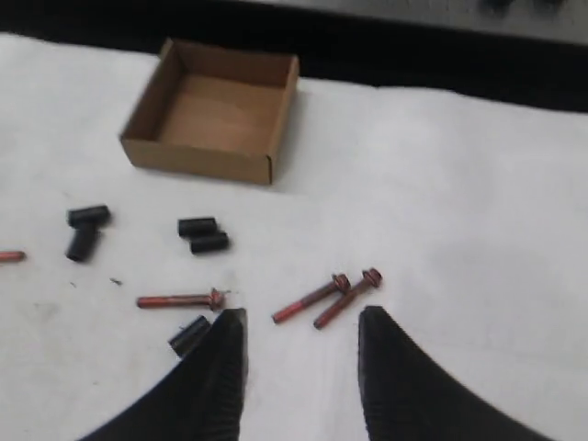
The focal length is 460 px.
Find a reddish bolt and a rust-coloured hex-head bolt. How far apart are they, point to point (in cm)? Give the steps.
Reddish bolt: pixel (340, 284), depth ≈ 39.9 cm
Rust-coloured hex-head bolt: pixel (372, 277), depth ≈ 40.9 cm
Gap in the image plane ≈ 3.0 cm
Depth gap = 40.9 - 39.9 = 1.0 cm
Distance = sqrt(gap in the image plane^2 + depth gap^2) = sqrt(3.0^2 + 1.0^2) = 3.2 cm
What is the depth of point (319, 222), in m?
0.444
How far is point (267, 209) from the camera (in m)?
0.447
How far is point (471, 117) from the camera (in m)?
0.521
